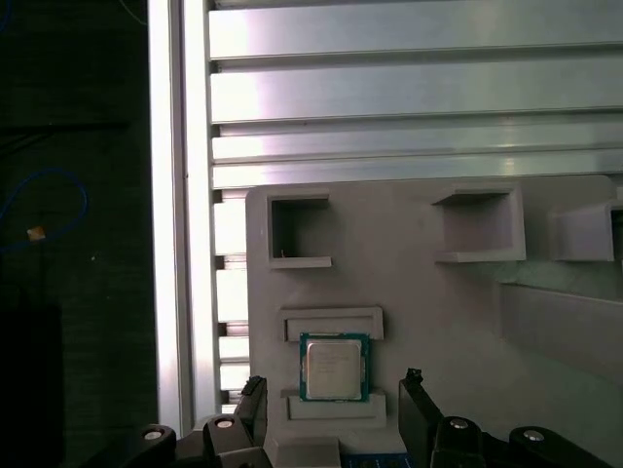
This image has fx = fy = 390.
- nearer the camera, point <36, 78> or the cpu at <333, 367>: The cpu at <333, 367>
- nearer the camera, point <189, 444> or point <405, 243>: Point <189, 444>
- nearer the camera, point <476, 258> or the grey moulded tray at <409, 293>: Point <476, 258>
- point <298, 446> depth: 8.6 in
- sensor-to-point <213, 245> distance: 9.2 in
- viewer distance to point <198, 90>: 9.3 in
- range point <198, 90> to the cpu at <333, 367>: 7.2 in
